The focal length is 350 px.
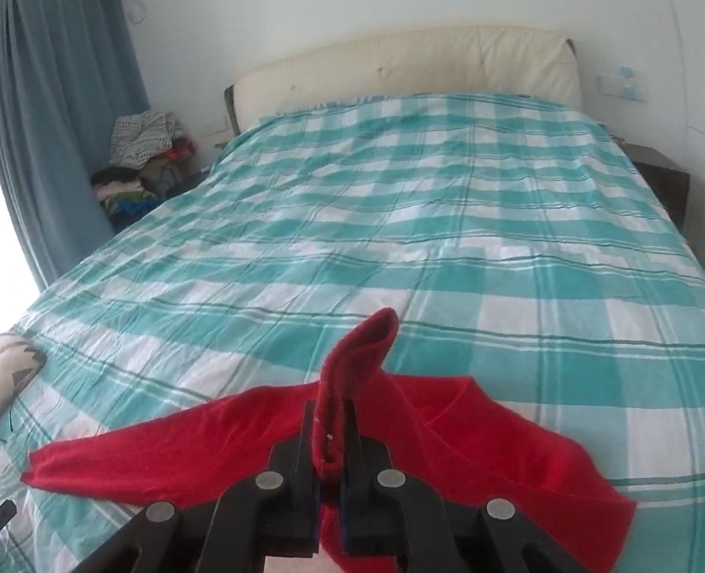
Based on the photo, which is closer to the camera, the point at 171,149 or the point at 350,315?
the point at 350,315

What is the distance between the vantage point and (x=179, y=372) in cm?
43.3

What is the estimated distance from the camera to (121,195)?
1721 mm

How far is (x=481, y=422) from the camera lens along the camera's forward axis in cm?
28.4

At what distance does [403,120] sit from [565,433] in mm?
1171

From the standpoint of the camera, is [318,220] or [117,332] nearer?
[117,332]

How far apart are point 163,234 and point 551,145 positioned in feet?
4.192

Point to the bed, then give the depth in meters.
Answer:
(436, 224), 0.670 meters

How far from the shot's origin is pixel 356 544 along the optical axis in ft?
0.203

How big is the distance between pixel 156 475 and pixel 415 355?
0.323 metres

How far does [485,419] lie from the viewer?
0.934 feet

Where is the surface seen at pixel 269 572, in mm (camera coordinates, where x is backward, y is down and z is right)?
(-210, 230, -64)

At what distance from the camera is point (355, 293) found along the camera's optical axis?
1.681 feet

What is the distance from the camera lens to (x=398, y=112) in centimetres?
117.4

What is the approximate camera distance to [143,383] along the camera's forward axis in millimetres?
429

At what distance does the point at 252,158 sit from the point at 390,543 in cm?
152.4

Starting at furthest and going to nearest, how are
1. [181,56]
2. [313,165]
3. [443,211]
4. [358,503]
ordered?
[181,56]
[313,165]
[443,211]
[358,503]

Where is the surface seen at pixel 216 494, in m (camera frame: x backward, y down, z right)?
(-0.272, 0.195, -0.127)
